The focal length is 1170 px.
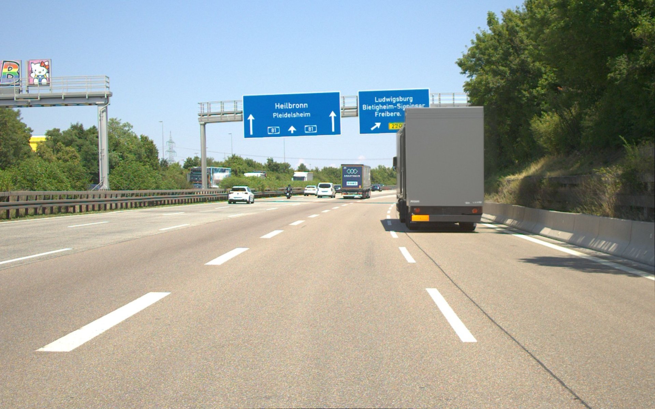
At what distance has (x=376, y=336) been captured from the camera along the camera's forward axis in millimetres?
12259

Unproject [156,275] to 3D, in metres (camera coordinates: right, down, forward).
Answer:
(-2.83, 1.25, 19.58)

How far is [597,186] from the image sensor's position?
120 ft

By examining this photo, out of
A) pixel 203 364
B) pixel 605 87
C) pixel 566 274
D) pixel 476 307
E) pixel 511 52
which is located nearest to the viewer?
pixel 203 364

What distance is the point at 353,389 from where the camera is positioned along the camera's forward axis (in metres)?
8.94

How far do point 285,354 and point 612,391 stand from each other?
10.4 feet

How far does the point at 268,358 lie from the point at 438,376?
1.66m

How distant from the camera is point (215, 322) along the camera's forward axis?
13277mm

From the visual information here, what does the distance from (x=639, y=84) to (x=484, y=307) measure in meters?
22.3

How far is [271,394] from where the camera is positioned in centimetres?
870

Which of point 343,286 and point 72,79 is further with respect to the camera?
point 72,79

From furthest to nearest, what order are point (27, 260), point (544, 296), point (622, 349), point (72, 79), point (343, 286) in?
point (72, 79), point (27, 260), point (343, 286), point (544, 296), point (622, 349)

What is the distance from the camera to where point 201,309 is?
14612mm

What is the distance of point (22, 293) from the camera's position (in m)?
16.2

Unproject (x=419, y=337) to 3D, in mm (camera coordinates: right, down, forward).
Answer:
(985, 1426, 12223)

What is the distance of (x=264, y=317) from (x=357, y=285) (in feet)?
15.7

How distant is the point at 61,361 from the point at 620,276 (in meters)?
12.6

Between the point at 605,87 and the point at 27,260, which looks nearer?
the point at 27,260

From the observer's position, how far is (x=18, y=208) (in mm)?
49946

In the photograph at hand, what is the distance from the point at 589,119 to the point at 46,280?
3817cm

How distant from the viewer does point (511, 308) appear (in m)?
15.2

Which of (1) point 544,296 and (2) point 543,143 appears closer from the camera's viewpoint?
(1) point 544,296

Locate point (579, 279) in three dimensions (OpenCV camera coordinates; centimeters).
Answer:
(428, 133, 1967)
